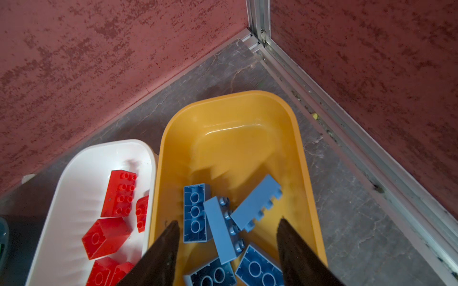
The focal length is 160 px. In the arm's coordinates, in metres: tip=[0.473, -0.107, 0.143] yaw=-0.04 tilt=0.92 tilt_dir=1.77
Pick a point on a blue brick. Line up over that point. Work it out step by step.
Blue brick: pixel (196, 194)
Spot straight below the gripper: (249, 223)
Gap right in the picture: about -0.071 m
Gap up in the picture: about 0.031 m
Picture right, in the arm's axes = (cos(yaw), sin(yaw)) = (cos(-0.04), sin(-0.04)) = (0.999, -0.040)
Picture up, in the arm's axes = (-sin(yaw), cos(yaw)) = (0.040, 0.999)
Move = gap right * picture right + gap up * picture up = -0.071 * (0.999, -0.040) + 0.031 * (0.040, 0.999) = (-0.070, 0.034) m
Target = tip + move = (0.473, -0.107) + (-0.070, 0.034) = (0.403, -0.073) m
Distance to move = sqrt((-0.070)^2 + 0.034^2) = 0.078 m
Lined up before the move (within 0.02 m)? 0.078 >= 0.02, so no
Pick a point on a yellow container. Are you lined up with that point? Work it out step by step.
Yellow container: pixel (231, 138)
Spot straight below the gripper: (249, 223)
Gap right in the picture: about -0.025 m
Gap up in the picture: about 0.108 m
Picture right, in the arm's axes = (cos(yaw), sin(yaw)) = (cos(-0.04), sin(-0.04)) = (0.999, -0.040)
Picture up, in the arm's axes = (-sin(yaw), cos(yaw)) = (0.040, 0.999)
Move = gap right * picture right + gap up * picture up = -0.025 * (0.999, -0.040) + 0.108 * (0.040, 0.999) = (-0.021, 0.109) m
Target = tip + move = (0.473, -0.107) + (-0.021, 0.109) = (0.452, 0.002) m
Distance to move = sqrt((-0.021)^2 + 0.109^2) = 0.111 m
Lined up (within 0.02 m)? 0.111 >= 0.02, so no
